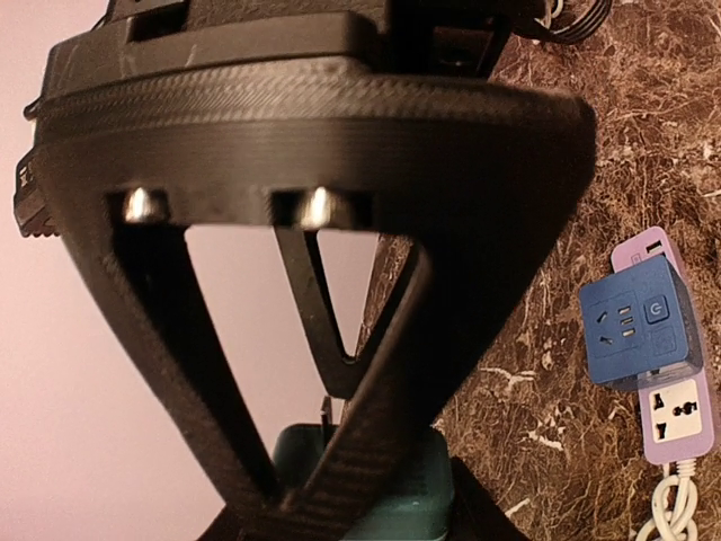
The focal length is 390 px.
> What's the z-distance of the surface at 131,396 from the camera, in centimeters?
roughly 50.7 centimeters
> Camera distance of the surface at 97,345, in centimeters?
roughly 49.5 centimeters
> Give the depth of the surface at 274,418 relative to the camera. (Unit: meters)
roughly 0.596 meters
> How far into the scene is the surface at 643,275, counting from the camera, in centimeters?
roughly 16.5 centimeters
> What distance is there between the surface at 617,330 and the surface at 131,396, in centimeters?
roughly 60.7 centimeters
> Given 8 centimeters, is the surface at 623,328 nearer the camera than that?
no
